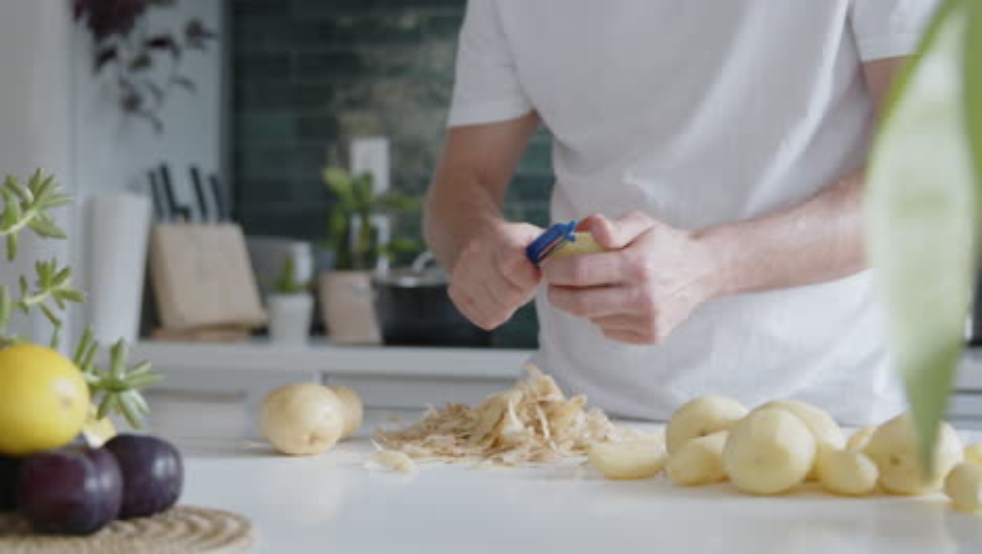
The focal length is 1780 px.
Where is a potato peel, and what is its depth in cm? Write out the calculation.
Position in the image: (508, 429)
Edge pixels: (378, 439), (636, 433)
Size in the image = √((636 − 378)² + (439 − 433)²) = 258 px
Physical size ≈ 21.5 cm
Depth = focal length × physical size / size in the image = 1780 × 21.5 / 258 = 148.3 cm
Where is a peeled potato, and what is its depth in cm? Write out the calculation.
Position in the image: (907, 458)
Edge pixels: (865, 452), (957, 462)
Size in the image = √((957 − 865)² + (462 − 452)²) = 93 px
Physical size ≈ 6.7 cm
Depth = focal length × physical size / size in the image = 1780 × 6.7 / 93 = 128.2 cm
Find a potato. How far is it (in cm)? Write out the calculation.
Position in the image: (769, 452)
Edge pixels: (727, 473), (810, 433)
Size in the image = √((810 − 727)² + (473 − 433)²) = 92 px
Physical size ≈ 6.6 cm
Depth = focal length × physical size / size in the image = 1780 × 6.6 / 92 = 127.7 cm
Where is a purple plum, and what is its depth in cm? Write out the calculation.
Position in the image: (70, 489)
Edge pixels: (17, 496), (122, 485)
Size in the image = √((122 − 17)² + (496 − 485)²) = 106 px
Physical size ≈ 6.3 cm
Depth = focal length × physical size / size in the image = 1780 × 6.3 / 106 = 105.8 cm
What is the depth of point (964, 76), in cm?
62.5
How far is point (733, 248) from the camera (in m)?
1.703
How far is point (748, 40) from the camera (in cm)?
188.3
